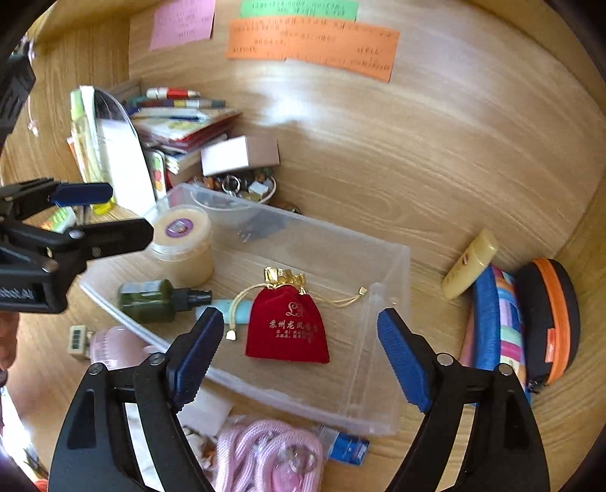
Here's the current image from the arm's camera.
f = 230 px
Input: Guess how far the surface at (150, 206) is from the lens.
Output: 27.0 cm
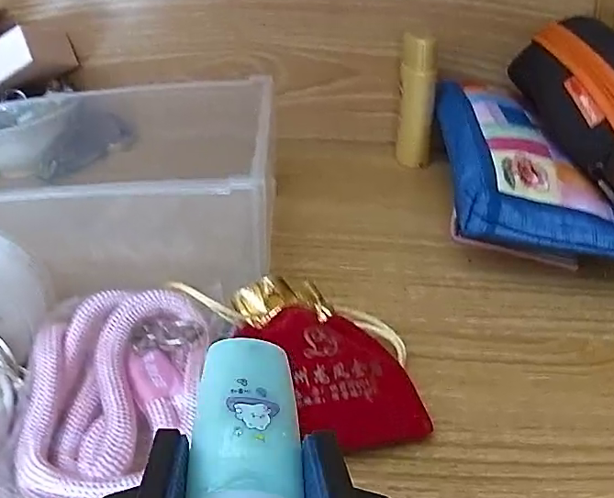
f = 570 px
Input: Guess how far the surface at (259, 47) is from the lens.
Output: 43.5 cm
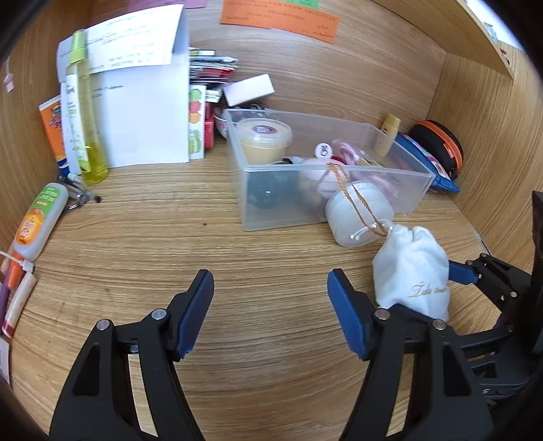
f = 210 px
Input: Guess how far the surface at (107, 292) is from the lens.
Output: 12.3 cm
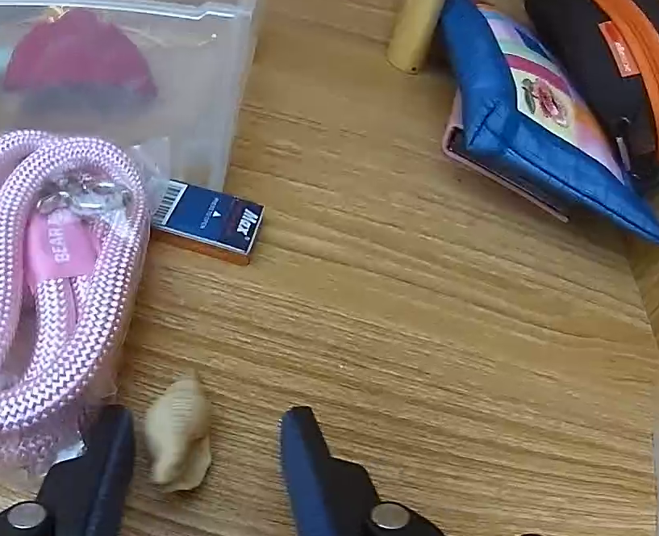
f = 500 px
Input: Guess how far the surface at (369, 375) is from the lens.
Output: 15.4 cm
